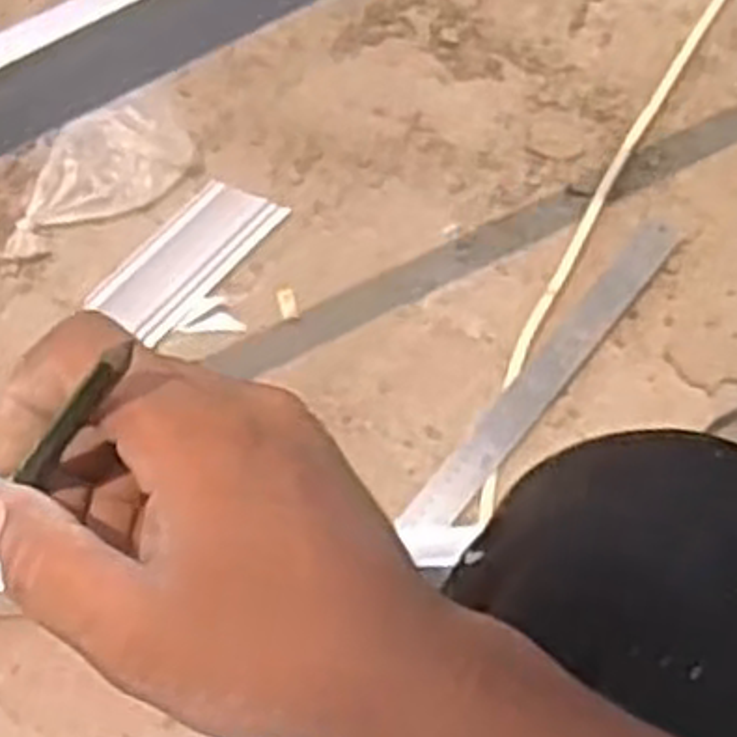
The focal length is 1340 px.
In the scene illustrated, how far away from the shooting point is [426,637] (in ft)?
1.123

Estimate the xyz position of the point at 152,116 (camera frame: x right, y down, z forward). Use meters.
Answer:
(-0.165, -0.192, 1.008)

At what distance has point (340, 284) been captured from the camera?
975mm

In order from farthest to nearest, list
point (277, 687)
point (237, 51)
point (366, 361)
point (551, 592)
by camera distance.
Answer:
point (237, 51)
point (366, 361)
point (551, 592)
point (277, 687)

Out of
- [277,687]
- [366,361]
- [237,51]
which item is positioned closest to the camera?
[277,687]

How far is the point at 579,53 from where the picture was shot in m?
1.110

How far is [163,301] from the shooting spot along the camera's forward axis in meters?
0.930

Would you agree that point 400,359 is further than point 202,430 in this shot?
Yes

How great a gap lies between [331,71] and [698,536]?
73.2 cm

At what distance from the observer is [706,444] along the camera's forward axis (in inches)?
16.77

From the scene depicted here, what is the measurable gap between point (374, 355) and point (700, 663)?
567 millimetres

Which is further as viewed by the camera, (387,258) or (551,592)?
(387,258)

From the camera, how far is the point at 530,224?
40.05 inches

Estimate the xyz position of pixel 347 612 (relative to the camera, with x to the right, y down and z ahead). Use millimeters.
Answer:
(-5, 61, 334)

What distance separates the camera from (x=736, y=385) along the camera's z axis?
38.12 inches

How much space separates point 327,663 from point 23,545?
0.279 ft

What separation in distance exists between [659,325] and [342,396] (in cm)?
24.1

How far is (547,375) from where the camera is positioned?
0.944m

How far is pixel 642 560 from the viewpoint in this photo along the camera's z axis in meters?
0.405

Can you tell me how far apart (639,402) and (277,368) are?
0.822 ft

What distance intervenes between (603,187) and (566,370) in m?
0.152

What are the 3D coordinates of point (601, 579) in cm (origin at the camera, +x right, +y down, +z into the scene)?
(6.8, 6.2, 40.4)

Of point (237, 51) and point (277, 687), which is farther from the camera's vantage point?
point (237, 51)
